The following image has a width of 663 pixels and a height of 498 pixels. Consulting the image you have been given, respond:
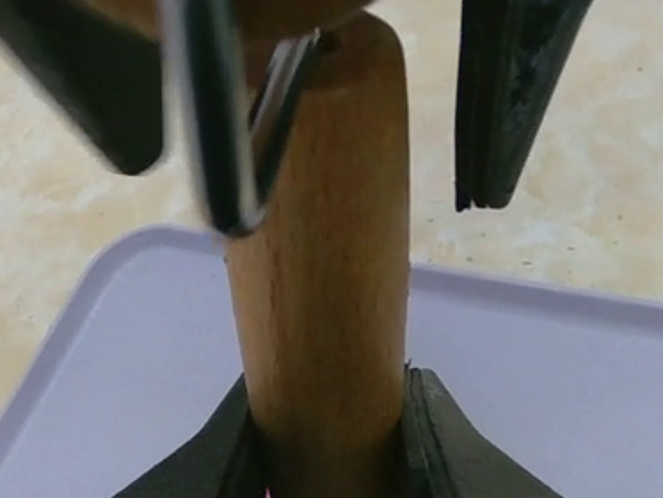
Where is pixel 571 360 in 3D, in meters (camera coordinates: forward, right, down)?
(0.284, 0.090, 0.042)

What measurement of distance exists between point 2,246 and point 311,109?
1.269 feet

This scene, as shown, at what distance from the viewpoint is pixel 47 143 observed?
0.463 metres

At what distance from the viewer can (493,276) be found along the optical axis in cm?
30.9

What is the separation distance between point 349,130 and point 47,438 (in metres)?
0.298

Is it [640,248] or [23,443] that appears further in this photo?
[23,443]

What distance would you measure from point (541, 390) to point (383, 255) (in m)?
0.210

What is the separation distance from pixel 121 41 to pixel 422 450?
69mm

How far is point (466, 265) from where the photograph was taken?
1.076 feet

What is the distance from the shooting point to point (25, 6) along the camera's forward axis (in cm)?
8.3

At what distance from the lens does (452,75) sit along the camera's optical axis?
1.305ft

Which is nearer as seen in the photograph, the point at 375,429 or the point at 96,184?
the point at 375,429

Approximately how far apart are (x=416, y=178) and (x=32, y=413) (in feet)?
0.674

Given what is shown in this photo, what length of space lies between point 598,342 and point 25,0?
0.250 m

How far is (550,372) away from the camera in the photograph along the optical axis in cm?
28.4

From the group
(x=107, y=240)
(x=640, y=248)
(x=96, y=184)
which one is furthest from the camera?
(x=96, y=184)

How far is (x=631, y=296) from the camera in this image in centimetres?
29.7

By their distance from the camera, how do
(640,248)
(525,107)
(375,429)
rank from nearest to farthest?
(525,107)
(375,429)
(640,248)

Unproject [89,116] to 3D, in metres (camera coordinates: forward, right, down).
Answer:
(0.100, -0.031, -0.017)

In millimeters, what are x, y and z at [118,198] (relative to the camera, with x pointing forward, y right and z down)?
(416, -115, -27)

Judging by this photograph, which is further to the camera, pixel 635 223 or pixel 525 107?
pixel 635 223

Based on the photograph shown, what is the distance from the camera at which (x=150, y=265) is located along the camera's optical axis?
37.7cm

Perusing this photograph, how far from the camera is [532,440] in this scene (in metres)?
0.272
